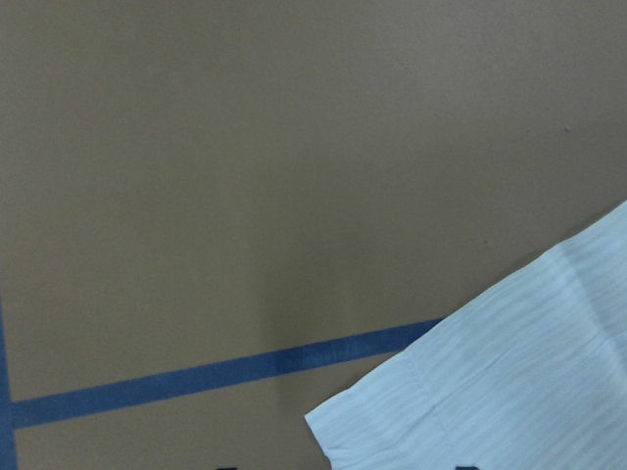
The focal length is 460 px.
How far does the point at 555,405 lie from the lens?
193 millimetres

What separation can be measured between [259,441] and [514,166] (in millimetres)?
162

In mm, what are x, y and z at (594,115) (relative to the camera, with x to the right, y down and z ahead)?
(134, -59, 217)

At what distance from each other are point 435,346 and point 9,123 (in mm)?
192

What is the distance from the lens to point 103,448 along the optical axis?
0.555ft

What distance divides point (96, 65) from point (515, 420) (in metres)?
0.226

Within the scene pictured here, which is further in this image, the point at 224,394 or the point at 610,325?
the point at 610,325

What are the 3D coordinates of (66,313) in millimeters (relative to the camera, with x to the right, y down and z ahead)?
(-94, 29, 172)

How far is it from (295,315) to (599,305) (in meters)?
0.136

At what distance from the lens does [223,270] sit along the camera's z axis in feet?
0.600

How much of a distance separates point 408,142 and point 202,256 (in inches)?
3.97

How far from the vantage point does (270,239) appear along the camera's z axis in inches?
7.37

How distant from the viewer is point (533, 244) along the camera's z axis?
0.674ft

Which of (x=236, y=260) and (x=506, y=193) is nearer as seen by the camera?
(x=236, y=260)

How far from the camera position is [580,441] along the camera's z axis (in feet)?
0.632

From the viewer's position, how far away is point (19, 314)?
170 mm

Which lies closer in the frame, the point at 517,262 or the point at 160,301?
the point at 160,301

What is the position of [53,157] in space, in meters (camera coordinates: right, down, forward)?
(-0.102, -0.032, 0.178)

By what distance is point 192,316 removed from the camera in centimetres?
17.9

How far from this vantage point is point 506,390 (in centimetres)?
19.1
